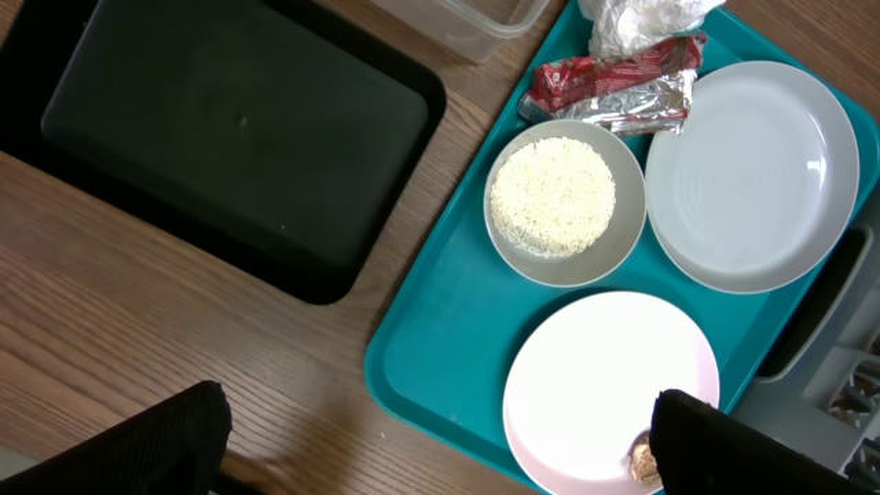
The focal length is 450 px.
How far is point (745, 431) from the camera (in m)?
0.073
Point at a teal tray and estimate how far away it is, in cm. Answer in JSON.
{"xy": [465, 314], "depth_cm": 37.1}
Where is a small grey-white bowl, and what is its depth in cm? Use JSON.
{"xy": [575, 270], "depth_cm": 35.4}
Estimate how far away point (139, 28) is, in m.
0.327
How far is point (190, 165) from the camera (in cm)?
34.1
